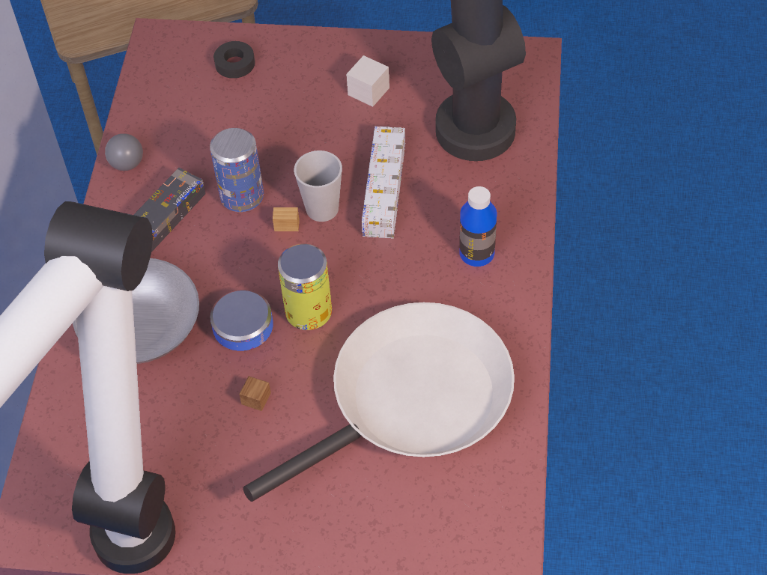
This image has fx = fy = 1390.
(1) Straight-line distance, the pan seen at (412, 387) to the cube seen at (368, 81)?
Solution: 0.53 metres
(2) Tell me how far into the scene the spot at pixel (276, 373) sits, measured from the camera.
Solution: 1.91 metres
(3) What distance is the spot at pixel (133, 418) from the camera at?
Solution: 1.59 metres
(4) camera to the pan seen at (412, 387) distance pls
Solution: 1.89 metres
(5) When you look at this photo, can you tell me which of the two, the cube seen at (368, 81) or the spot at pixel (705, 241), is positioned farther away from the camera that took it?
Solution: The spot at pixel (705, 241)
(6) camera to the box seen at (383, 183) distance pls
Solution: 2.05 metres
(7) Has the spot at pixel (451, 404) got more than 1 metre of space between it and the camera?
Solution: Yes
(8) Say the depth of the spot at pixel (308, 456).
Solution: 1.77 metres
